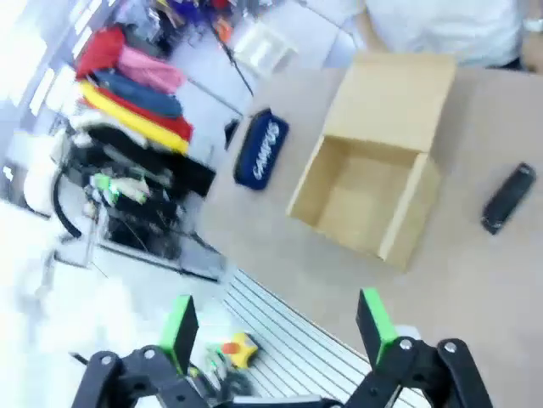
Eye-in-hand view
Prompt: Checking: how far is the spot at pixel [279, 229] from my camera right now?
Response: 73.8 cm

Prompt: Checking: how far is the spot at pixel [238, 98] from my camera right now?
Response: 300.3 cm

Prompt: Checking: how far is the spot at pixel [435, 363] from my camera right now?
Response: 8.7 cm

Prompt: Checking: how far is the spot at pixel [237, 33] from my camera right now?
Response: 376.1 cm

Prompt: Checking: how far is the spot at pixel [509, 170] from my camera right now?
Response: 39.4 cm

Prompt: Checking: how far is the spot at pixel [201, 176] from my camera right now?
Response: 208.5 cm

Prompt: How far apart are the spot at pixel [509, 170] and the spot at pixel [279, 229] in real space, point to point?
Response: 51.8 cm

